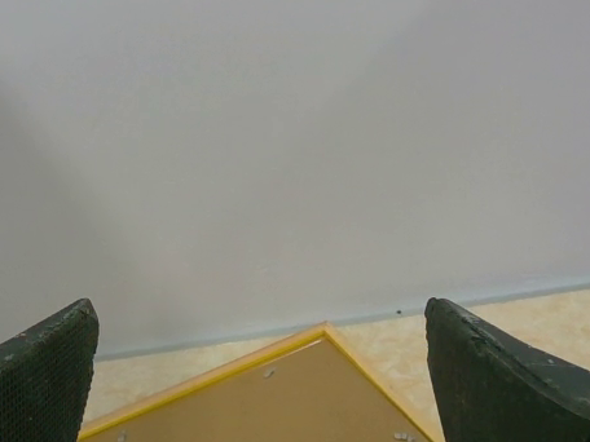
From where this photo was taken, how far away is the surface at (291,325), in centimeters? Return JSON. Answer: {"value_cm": 80.7}
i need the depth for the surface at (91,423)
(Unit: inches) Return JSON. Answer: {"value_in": 25.8}
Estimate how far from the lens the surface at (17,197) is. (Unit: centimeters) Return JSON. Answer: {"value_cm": 64.2}
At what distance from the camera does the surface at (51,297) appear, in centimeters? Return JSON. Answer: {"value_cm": 71.7}
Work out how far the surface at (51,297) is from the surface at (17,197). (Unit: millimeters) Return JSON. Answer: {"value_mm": 150}
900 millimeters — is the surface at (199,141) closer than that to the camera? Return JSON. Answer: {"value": true}
